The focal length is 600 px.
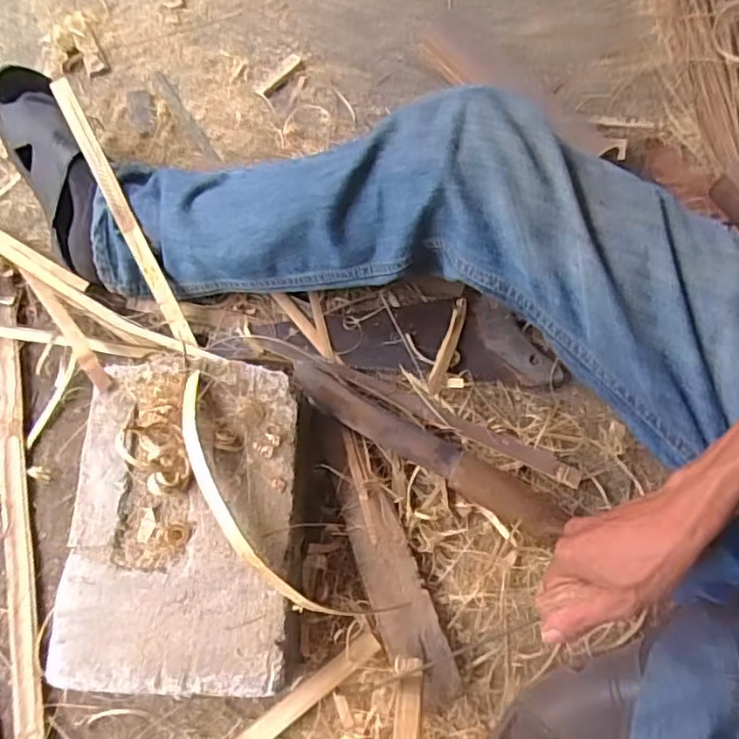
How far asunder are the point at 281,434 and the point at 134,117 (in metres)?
0.516

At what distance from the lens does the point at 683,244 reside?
0.435 meters

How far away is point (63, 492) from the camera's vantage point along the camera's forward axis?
640 millimetres

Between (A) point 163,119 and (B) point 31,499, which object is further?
(A) point 163,119

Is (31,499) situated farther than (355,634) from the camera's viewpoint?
Yes

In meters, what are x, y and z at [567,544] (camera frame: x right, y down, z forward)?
(0.146, 0.130, 0.447)

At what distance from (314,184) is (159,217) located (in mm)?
195

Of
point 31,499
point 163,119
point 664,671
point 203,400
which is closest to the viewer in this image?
point 664,671

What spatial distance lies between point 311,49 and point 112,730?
32.62 inches

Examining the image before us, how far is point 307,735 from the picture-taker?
21.59 inches

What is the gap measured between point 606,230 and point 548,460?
252 mm

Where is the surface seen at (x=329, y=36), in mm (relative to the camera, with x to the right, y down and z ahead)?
(-55, -459, 832)

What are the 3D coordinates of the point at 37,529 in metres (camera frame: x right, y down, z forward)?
(-0.340, 0.164, 0.620)

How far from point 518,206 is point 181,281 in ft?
1.246

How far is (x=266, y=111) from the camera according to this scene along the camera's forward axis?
782mm

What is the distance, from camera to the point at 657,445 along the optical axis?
0.445 m

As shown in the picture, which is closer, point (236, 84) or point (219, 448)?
point (219, 448)

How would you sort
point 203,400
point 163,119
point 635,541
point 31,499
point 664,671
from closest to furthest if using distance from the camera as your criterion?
point 635,541, point 664,671, point 203,400, point 31,499, point 163,119

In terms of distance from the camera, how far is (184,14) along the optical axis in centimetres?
85.1

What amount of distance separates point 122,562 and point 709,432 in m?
0.476

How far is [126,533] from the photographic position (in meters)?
0.529

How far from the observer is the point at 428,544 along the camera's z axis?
587 mm

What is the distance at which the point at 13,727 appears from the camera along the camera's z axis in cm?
55.3
